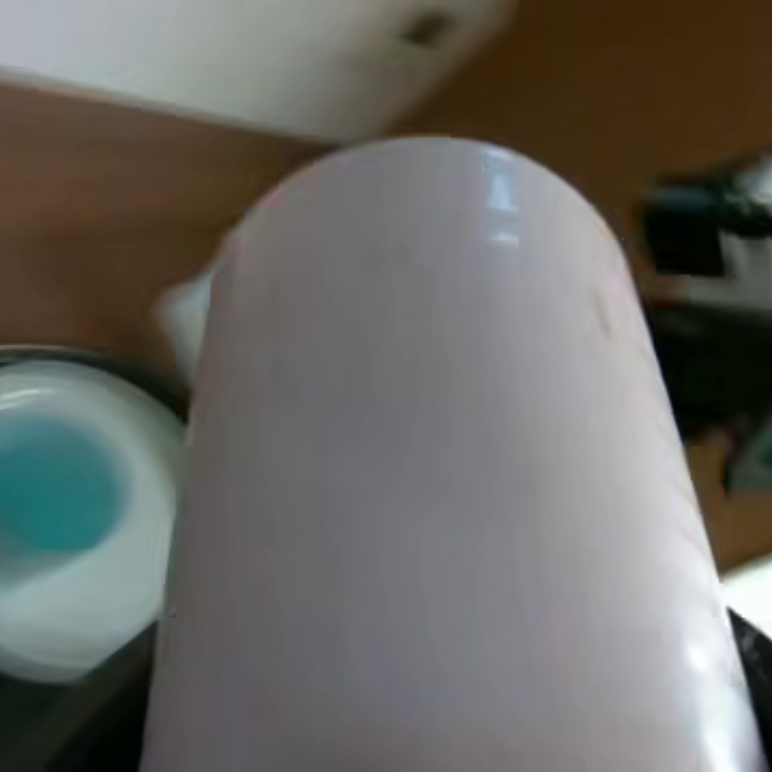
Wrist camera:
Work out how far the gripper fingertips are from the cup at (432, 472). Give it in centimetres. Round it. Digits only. 4
